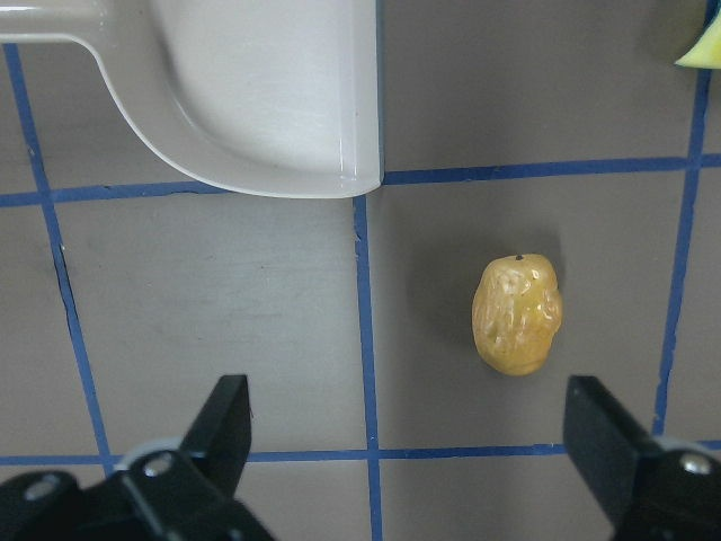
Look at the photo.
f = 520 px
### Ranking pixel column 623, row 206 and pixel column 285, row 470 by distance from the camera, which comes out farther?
pixel column 285, row 470

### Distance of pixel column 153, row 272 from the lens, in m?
0.429 m

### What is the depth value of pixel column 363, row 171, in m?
0.395 m

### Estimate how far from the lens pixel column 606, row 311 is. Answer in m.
0.423 m

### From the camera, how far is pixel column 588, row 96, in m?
0.382 m

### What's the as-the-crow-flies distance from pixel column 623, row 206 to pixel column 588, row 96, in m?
0.089 m

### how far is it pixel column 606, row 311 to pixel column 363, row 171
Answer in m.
0.227 m

